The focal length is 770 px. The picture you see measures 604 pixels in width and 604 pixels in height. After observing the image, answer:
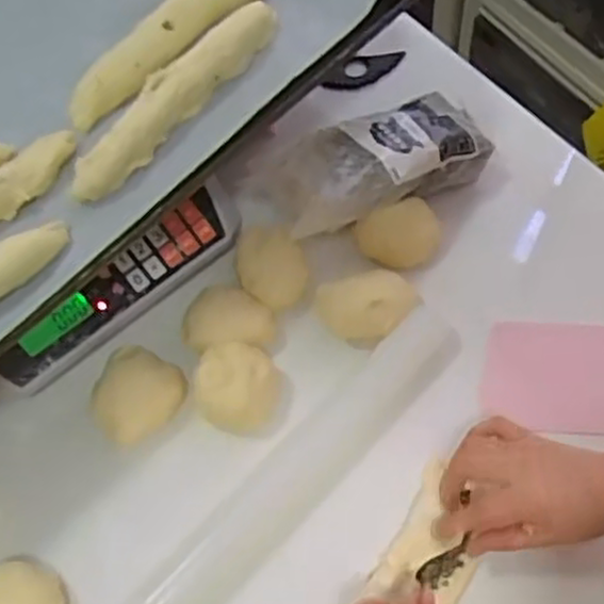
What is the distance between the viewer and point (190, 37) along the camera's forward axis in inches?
23.91

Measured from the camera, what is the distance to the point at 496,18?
1.54 meters

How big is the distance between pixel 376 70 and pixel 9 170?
1.151 ft

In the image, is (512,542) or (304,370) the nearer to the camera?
(512,542)

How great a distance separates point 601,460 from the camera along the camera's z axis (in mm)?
475

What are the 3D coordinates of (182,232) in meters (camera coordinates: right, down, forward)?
(-0.091, -0.053, 0.618)

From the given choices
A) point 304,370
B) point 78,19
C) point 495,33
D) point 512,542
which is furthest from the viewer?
point 495,33

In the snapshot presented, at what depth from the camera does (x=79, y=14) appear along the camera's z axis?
0.68 meters

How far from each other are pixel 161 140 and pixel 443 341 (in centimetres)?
26.0

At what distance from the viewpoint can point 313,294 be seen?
0.62 m

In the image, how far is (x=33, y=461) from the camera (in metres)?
0.60

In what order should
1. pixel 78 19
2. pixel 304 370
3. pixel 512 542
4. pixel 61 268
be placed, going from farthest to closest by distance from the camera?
1. pixel 78 19
2. pixel 304 370
3. pixel 61 268
4. pixel 512 542

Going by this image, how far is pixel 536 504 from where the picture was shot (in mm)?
477

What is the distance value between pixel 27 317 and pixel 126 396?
0.10m

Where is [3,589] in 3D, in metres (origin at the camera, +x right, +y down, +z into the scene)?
(-0.195, 0.190, 0.517)

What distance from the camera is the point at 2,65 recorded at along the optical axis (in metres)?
0.68

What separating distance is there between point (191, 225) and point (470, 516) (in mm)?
309

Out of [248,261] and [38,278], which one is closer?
[38,278]

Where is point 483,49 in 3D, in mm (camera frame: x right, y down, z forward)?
(378, -521, 1605)

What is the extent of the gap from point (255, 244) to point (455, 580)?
0.30 meters

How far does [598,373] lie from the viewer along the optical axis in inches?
23.17

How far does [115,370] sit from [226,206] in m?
0.15
